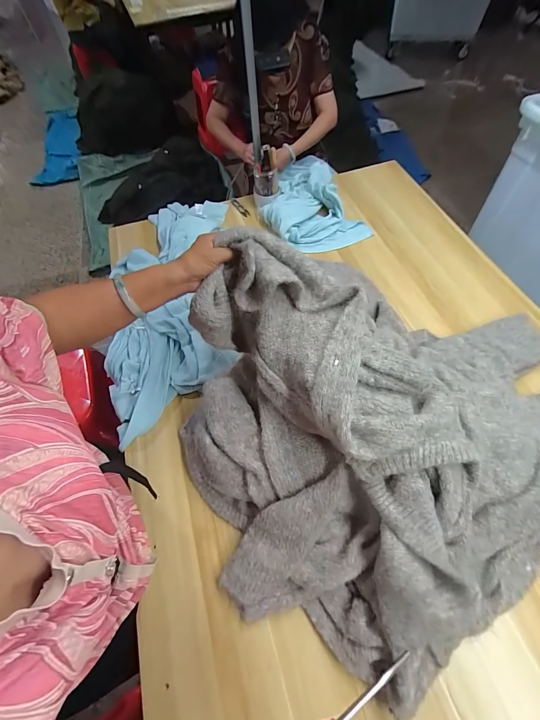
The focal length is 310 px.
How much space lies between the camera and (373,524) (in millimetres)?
459

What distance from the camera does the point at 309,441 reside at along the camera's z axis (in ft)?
1.60

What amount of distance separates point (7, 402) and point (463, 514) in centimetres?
56.4

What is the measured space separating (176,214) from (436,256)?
0.78m

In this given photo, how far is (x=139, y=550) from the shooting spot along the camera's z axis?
43.6 cm

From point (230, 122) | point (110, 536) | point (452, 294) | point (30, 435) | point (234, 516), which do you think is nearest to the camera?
point (30, 435)

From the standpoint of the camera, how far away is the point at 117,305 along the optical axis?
435 mm

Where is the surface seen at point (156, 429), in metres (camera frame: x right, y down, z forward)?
(-0.234, 0.141, 0.640)

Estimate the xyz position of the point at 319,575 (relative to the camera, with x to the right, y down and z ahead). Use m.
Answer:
(0.073, 0.319, 0.465)

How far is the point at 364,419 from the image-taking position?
15.54 inches

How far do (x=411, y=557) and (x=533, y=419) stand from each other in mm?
329

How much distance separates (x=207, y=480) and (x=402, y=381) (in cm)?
37.0

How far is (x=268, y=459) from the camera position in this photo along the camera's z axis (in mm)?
482

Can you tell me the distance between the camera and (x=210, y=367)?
66.1 centimetres

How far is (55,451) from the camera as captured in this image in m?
0.26

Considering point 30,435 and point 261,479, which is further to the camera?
point 261,479

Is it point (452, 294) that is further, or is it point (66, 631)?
point (452, 294)

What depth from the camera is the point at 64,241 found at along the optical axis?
75.75 inches

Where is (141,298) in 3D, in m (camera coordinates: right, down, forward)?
(-0.186, -0.090, 0.445)

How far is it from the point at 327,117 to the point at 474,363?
1.11 metres

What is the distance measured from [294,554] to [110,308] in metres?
0.45

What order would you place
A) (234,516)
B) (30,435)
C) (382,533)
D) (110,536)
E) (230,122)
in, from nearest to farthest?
(30,435), (110,536), (382,533), (234,516), (230,122)

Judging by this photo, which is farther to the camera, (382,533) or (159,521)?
(159,521)
